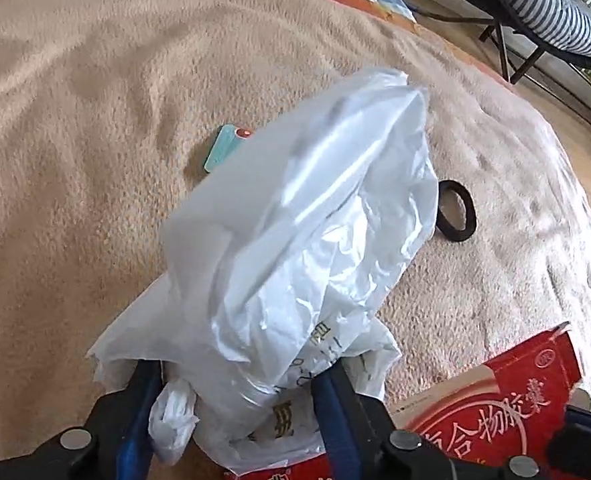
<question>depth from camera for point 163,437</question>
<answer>8 cm.</answer>
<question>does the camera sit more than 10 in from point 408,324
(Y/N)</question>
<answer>N.</answer>
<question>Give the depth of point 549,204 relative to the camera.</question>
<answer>32 cm.</answer>
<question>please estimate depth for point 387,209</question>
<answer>10 cm.</answer>
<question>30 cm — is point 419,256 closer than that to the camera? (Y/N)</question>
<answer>Y.</answer>
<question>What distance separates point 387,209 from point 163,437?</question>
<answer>8 cm.</answer>
